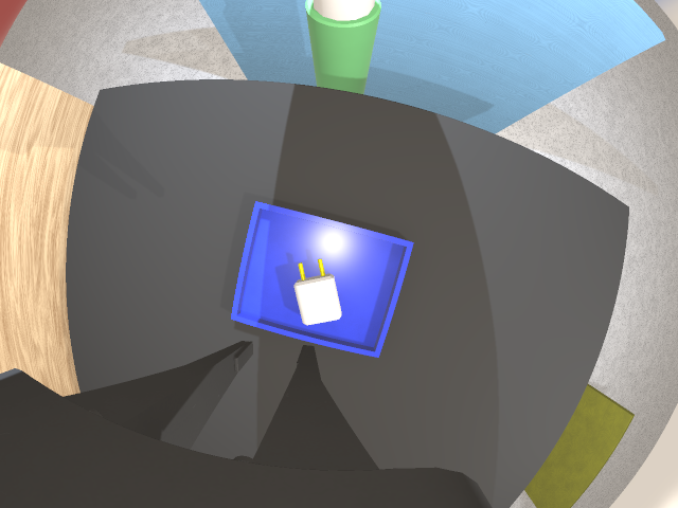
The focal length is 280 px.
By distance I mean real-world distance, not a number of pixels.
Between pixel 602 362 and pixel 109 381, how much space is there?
1.975 metres

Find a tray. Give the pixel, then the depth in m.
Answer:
(342, 255), 0.270 m

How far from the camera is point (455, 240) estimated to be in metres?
0.272

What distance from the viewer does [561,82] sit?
15.69 inches

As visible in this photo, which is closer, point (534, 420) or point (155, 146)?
point (155, 146)

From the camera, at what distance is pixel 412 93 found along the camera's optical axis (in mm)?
714

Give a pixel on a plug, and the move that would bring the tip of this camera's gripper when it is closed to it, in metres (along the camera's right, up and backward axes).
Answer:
(317, 296), offset (0.013, 0.013, -0.109)

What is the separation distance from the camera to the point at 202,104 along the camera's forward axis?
0.843 ft

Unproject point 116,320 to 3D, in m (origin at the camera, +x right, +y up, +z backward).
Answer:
(-0.299, -0.089, -0.278)

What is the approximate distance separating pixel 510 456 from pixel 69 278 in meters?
0.745

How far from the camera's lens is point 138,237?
0.269 metres

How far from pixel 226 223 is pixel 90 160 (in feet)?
0.824

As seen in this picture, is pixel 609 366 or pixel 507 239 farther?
pixel 609 366

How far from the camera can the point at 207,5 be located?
392 millimetres

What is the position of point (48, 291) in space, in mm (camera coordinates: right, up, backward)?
(-550, -71, -309)

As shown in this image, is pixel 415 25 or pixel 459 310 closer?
pixel 459 310

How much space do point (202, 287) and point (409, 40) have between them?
629 millimetres

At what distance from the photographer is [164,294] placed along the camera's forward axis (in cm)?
27.5

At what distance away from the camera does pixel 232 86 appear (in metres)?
0.256
